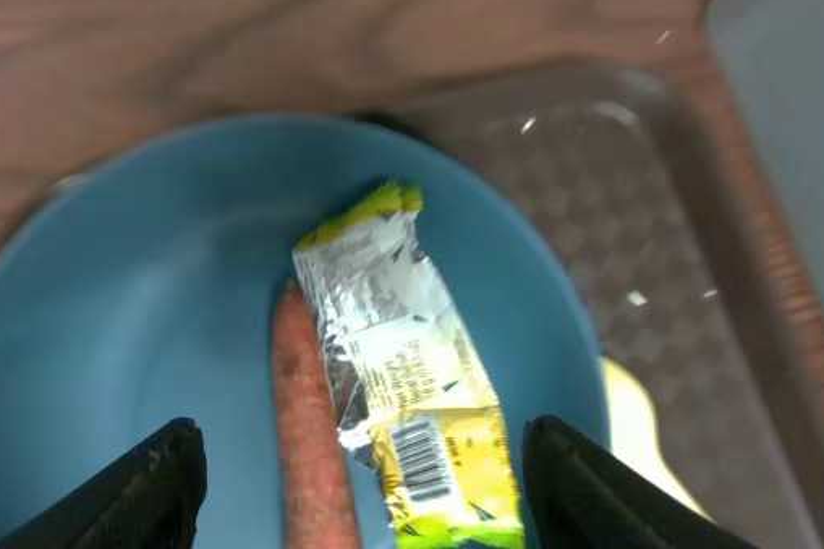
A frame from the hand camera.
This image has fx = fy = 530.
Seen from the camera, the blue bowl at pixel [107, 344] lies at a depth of 19 centimeters.
